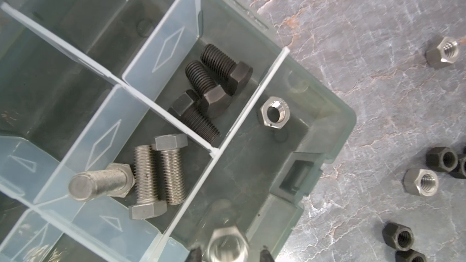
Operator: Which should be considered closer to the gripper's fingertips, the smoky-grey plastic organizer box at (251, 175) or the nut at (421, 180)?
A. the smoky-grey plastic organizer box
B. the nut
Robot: A
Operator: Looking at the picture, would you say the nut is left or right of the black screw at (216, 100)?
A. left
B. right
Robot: B
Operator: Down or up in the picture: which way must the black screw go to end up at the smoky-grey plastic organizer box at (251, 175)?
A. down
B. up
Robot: A
